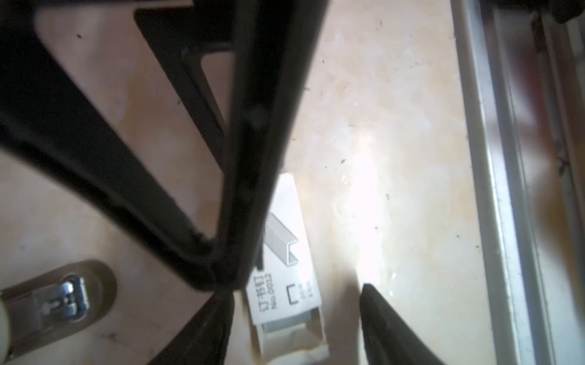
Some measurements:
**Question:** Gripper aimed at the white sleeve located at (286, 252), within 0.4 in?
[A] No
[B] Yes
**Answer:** A

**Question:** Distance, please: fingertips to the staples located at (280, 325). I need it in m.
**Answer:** 0.013 m.

